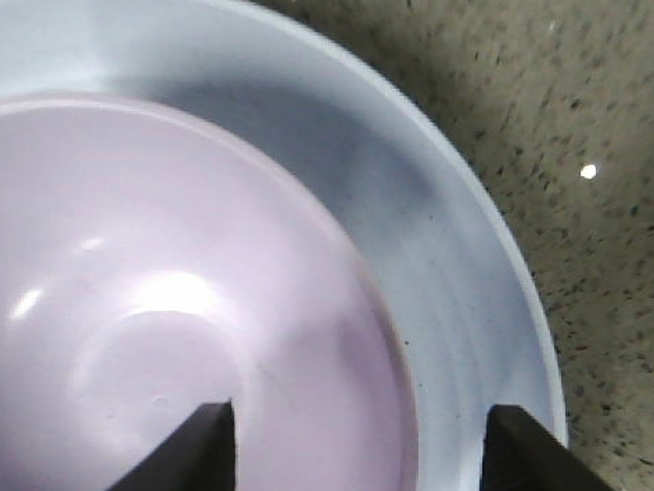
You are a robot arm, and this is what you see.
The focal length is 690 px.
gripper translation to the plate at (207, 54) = left 37 mm, up 63 mm, forward 78 mm
